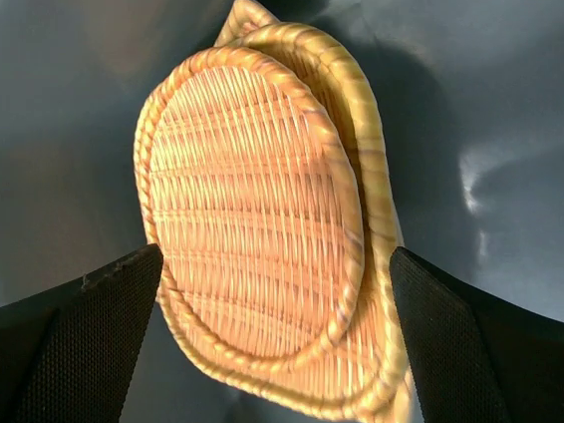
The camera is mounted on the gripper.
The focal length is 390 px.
Q: From where this photo was taken, how far away is the point seen at (251, 216)?
A: 0.213 m.
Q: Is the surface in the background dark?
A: Yes, it is dark
Q: how far apart point (467, 10) and the point seen at (251, 216)
A: 0.146 m.
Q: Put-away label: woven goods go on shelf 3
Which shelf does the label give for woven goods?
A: Shelf 3
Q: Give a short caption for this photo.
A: Woven basket between black gripper fingers
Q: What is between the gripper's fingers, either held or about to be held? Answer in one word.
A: Basket
